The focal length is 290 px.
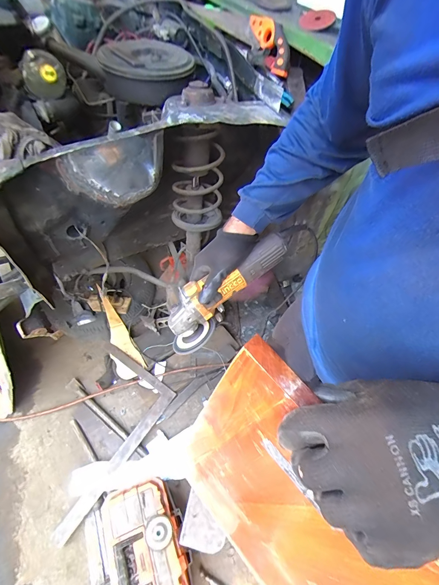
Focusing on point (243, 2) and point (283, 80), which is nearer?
point (283, 80)

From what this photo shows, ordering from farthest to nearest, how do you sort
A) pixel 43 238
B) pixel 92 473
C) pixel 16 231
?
pixel 92 473 > pixel 43 238 > pixel 16 231

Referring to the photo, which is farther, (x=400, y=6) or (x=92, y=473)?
(x=92, y=473)

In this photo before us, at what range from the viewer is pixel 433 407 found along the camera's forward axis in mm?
185

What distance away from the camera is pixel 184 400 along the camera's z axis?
1261mm

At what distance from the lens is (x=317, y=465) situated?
0.613 feet

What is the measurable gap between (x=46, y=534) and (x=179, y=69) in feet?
5.077

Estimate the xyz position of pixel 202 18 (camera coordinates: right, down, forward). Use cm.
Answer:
(-5.6, -91.9, 96.4)

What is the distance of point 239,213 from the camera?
490mm

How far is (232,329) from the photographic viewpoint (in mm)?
1507

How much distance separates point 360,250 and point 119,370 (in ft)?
4.015

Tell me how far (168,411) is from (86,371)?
1.421 ft

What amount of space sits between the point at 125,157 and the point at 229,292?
339mm

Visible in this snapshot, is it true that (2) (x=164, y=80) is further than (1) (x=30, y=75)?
Yes

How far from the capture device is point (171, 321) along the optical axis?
1.745ft

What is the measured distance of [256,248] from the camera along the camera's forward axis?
0.529 metres

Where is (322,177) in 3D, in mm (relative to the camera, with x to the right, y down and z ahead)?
(155, -174, 437)

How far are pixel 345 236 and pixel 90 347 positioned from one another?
132.1 cm

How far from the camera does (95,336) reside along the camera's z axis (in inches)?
52.35

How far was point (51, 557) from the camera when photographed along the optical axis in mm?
977

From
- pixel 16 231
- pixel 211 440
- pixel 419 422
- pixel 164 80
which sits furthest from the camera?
pixel 164 80

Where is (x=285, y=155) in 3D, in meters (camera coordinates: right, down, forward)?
(0.101, -0.209, 0.439)

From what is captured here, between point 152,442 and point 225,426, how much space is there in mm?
941
